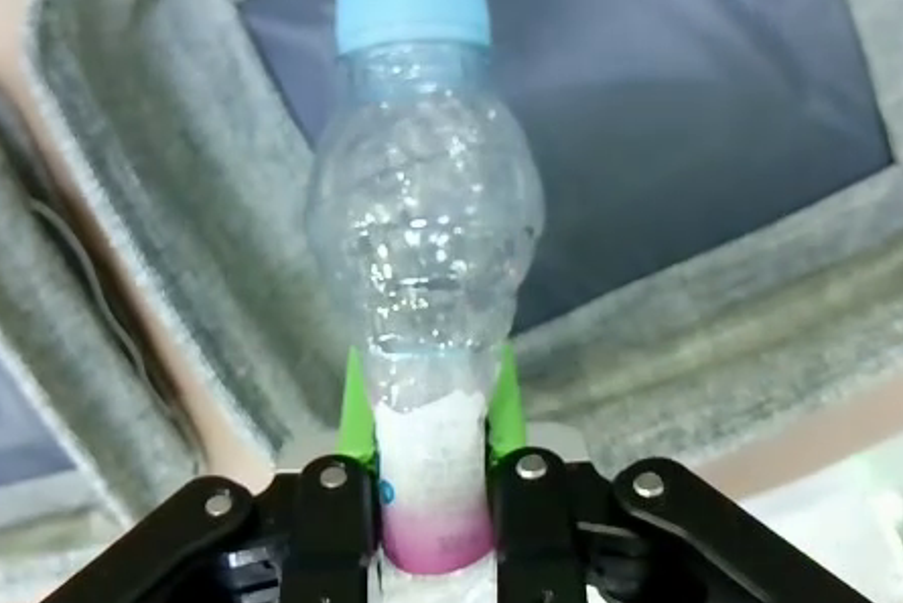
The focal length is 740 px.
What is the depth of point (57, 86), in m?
0.199
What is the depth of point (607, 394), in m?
0.253
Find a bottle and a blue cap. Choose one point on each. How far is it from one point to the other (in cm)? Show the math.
Bottle: pixel (425, 214), depth ≈ 11.4 cm
Blue cap: pixel (392, 5), depth ≈ 12.7 cm
Gap in the image plane ≈ 3.7 cm
Depth gap = 12.7 − 11.4 = 1.3 cm
Total distance = √(gap in the image plane² + depth gap²) = √(3.7² + 1.3²) = 3.9 cm
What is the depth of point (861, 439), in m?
0.283
